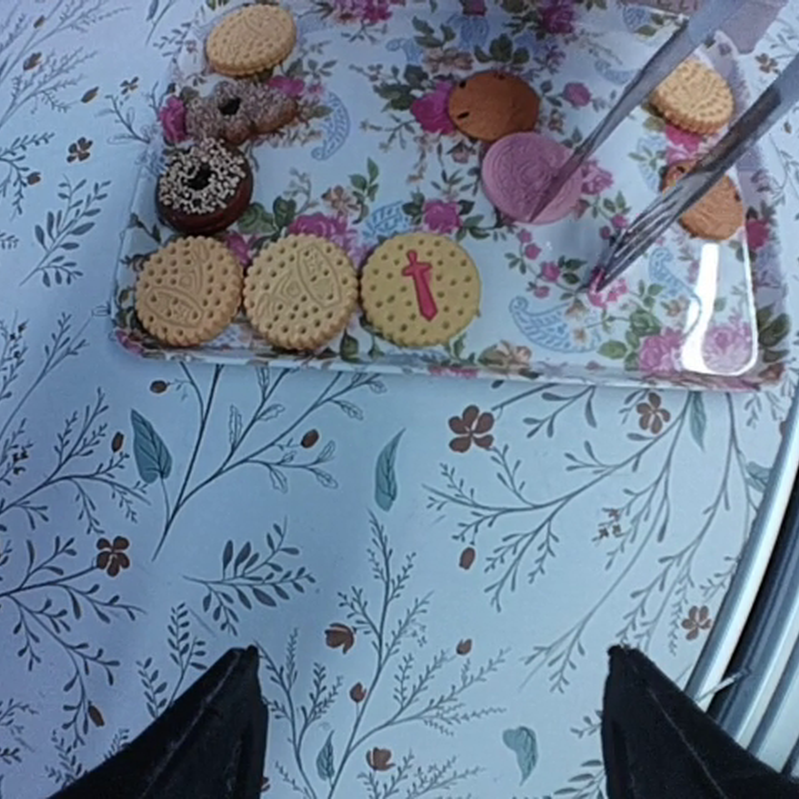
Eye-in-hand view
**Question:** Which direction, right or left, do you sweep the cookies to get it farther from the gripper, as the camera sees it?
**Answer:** left

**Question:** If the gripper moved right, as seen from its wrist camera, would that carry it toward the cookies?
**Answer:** no

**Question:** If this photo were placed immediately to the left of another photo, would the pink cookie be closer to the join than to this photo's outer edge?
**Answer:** yes

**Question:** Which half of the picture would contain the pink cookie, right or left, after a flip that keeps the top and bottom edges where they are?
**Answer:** left

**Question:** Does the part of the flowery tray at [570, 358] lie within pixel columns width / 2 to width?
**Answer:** yes

